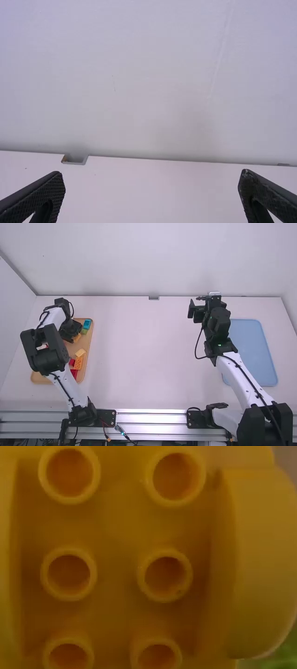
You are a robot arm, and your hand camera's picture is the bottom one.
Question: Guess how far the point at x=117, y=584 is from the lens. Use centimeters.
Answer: It's roughly 6.0 centimeters from the lens.

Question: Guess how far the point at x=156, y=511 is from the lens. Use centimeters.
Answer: It's roughly 5.9 centimeters from the lens.

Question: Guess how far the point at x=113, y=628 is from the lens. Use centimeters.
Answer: It's roughly 6.2 centimeters from the lens.

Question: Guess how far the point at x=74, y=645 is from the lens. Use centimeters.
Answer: It's roughly 6.1 centimeters from the lens.

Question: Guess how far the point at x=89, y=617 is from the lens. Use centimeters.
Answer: It's roughly 6.1 centimeters from the lens.

